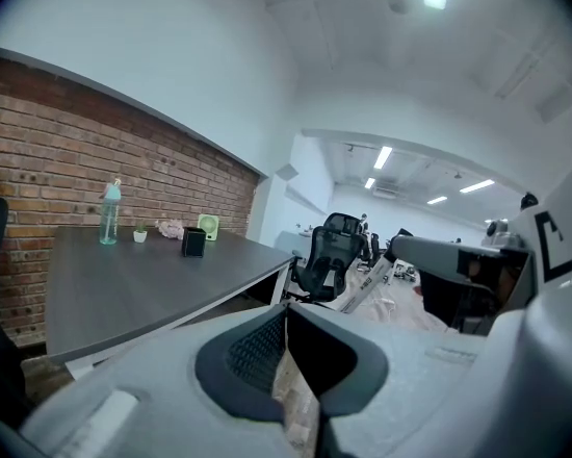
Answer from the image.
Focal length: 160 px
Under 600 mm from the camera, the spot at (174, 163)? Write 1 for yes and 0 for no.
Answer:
0
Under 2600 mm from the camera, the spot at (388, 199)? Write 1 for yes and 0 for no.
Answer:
0
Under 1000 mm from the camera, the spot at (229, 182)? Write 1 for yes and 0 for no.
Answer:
0
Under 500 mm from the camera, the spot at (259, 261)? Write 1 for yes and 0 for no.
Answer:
0
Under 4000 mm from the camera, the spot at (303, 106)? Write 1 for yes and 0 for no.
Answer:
1
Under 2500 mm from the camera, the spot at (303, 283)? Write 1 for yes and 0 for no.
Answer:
1
